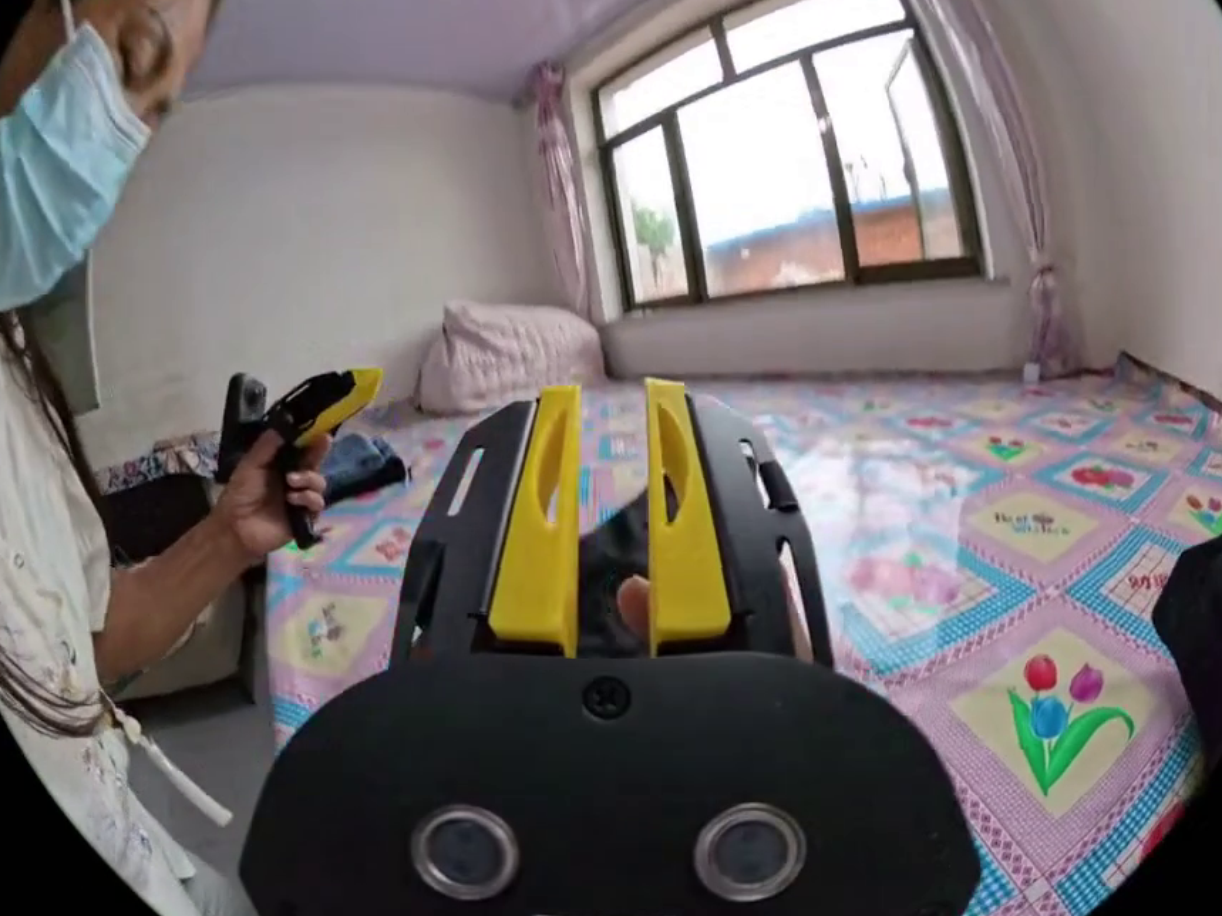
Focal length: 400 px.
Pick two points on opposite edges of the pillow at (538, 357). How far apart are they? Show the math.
True span ~ 102.5 cm
Edges: (424, 357), (602, 357)
Span in the image = 602 - 424 = 178 px
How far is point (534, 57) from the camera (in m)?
1.901
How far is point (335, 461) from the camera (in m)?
1.094
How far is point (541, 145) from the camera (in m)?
2.181
